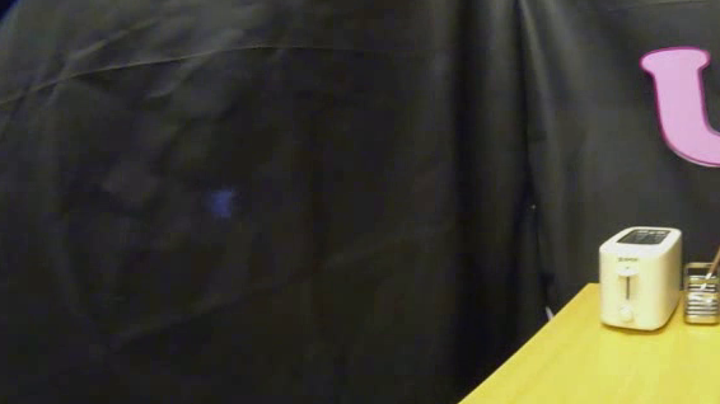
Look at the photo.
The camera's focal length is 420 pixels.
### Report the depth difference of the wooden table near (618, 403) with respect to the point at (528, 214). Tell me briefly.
Just about -54.3 centimetres.

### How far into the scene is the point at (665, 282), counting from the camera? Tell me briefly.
Somewhere near 51.5 centimetres.

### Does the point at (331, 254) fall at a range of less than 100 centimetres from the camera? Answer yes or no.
yes

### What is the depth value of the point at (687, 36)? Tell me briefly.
Estimated at 59.4 centimetres.

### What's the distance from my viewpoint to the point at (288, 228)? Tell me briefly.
58.6 centimetres or so.

